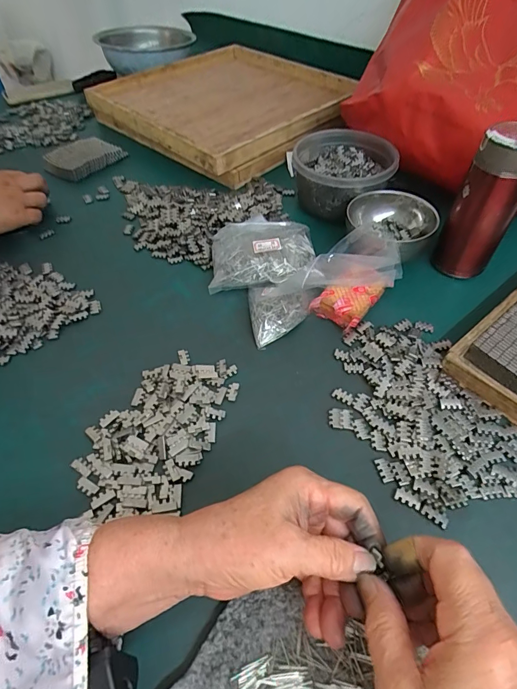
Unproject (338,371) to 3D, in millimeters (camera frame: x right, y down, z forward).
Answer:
(83, 28, 402)

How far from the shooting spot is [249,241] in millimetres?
491

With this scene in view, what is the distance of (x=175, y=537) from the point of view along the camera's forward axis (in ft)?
0.74

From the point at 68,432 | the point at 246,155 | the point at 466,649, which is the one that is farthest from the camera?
the point at 246,155

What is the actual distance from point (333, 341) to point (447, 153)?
315 mm

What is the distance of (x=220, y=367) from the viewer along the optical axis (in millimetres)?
401

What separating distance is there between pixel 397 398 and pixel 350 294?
0.433 ft

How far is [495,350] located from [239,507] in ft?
1.00

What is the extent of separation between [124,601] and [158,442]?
0.14 meters

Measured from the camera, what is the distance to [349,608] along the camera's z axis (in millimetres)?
232

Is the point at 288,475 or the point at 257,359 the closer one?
the point at 288,475

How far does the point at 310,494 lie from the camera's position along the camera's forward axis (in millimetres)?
243

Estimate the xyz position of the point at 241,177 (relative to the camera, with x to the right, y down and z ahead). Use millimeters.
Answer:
(-28, -271, 631)

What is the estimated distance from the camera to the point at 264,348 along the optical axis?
1.390 feet

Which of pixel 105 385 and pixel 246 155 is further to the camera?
pixel 246 155

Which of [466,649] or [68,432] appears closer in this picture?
[466,649]

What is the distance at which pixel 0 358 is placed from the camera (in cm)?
41.8

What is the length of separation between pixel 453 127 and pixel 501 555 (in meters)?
0.48

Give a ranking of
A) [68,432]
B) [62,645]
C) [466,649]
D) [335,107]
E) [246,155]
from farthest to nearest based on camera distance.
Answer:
[335,107], [246,155], [68,432], [62,645], [466,649]

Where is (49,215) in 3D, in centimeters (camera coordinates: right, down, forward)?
(-31.7, -19.6, 58.8)

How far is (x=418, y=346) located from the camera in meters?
0.41

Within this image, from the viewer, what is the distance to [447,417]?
0.36 meters

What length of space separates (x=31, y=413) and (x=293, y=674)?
309 millimetres
